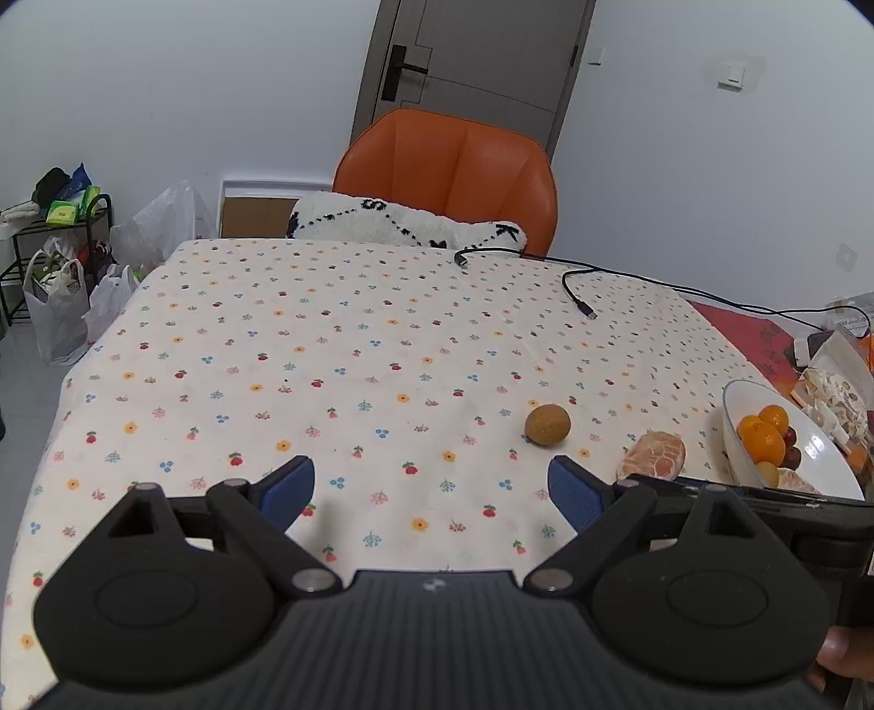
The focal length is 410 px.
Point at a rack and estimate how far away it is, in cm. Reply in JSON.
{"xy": [101, 213], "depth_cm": 109.4}
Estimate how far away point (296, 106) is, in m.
1.235
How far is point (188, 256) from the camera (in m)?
0.337
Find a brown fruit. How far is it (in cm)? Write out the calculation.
Location: (547, 425)
Edge pixels: (547, 404), (547, 445)
Size in pixels = 445 - 404 = 41 px
Real size: about 2.5 cm
Distance = focal length * real size / size in pixels = 410 * 2.5 / 41 = 25.0 cm
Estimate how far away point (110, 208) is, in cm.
115.2
